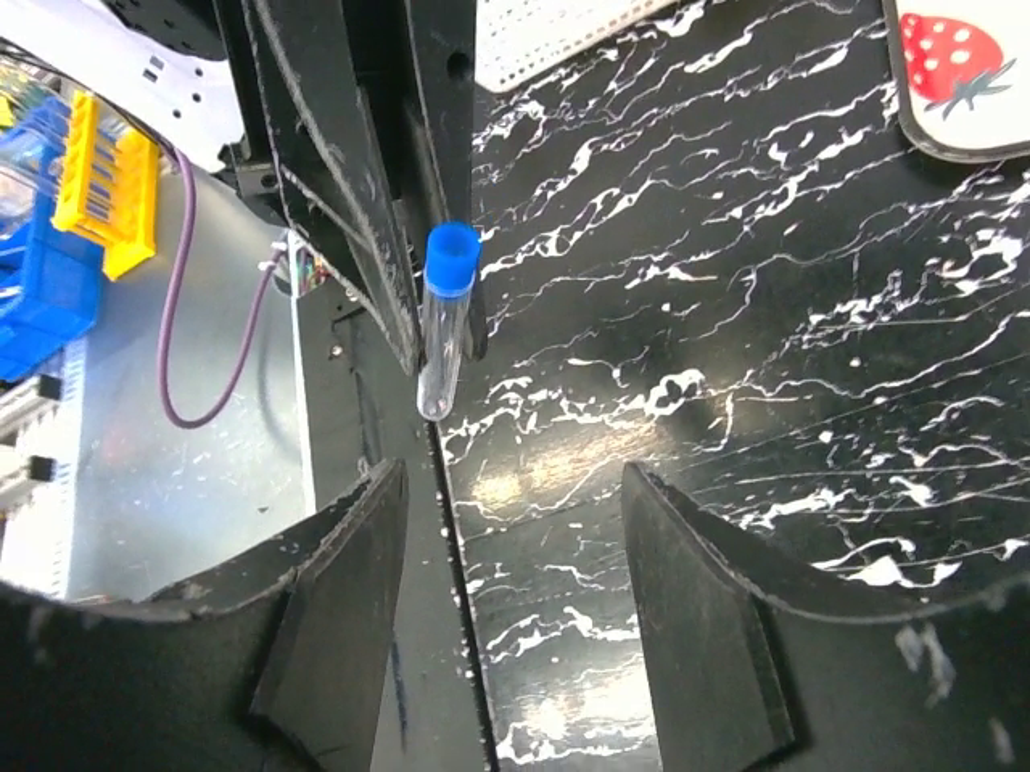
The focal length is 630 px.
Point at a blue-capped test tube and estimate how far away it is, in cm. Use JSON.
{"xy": [453, 250], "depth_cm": 15.0}
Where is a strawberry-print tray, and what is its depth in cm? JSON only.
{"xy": [959, 52], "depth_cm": 39.9}
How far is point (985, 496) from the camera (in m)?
0.329
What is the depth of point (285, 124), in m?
0.184
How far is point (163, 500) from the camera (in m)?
0.622
